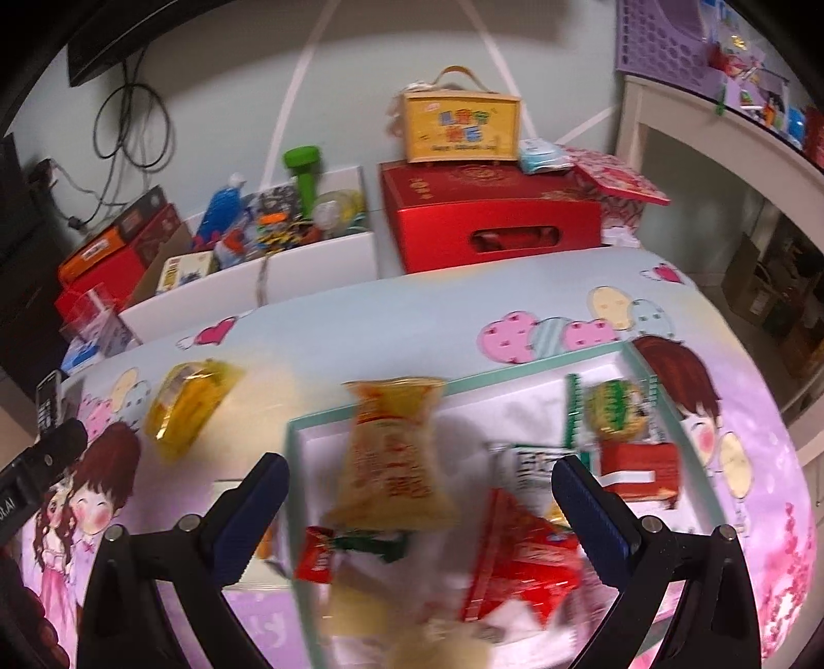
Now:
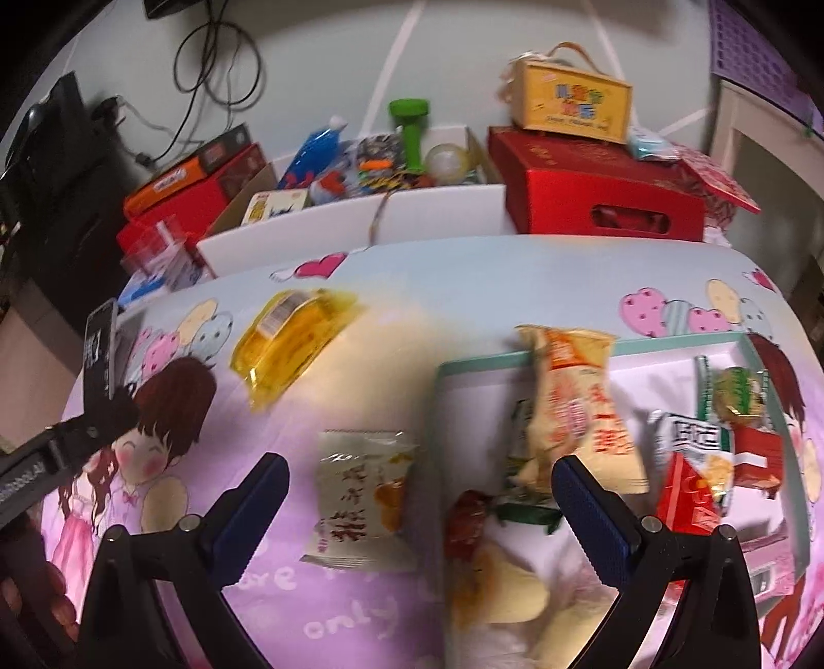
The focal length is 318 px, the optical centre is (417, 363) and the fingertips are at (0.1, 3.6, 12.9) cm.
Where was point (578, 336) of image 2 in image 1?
[394, 387]
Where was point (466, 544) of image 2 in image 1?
[314, 570]
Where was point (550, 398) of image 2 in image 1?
[354, 450]
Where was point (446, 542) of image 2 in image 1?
[297, 568]
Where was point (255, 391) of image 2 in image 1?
[166, 452]
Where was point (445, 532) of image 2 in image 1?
[296, 561]
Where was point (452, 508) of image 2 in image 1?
[304, 540]
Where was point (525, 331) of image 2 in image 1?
[349, 387]
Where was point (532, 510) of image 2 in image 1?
[367, 542]
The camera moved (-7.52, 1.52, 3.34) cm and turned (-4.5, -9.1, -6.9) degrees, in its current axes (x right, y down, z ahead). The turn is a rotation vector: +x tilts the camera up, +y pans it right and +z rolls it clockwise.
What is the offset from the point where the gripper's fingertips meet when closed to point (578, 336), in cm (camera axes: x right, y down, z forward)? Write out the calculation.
Match in image 1: (394, 387)
Lens distortion: too large to triangulate
Depth ≈ 16.1 cm
Right of the camera ≈ 9.0 cm
Down from the camera ≈ -1.5 cm
Offset = (right, down, depth) − fingertips = (9.0, -1.5, 16.1) − (0.1, 3.6, 12.9) = (8.9, -5.1, 3.2) cm
If I closed now, would that point be between the fingertips? no
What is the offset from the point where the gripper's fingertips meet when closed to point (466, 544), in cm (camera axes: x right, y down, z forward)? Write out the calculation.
Match in image 1: (314, 570)
Lens distortion: too large to triangulate
Depth ≈ 14.1 cm
Right of the camera ≈ 2.5 cm
Down from the camera ≈ 9.2 cm
Offset = (right, down, depth) − fingertips = (2.5, 9.2, 14.1) − (0.1, 3.6, 12.9) = (2.4, 5.6, 1.2) cm
If I closed now, would that point be between the fingertips? no
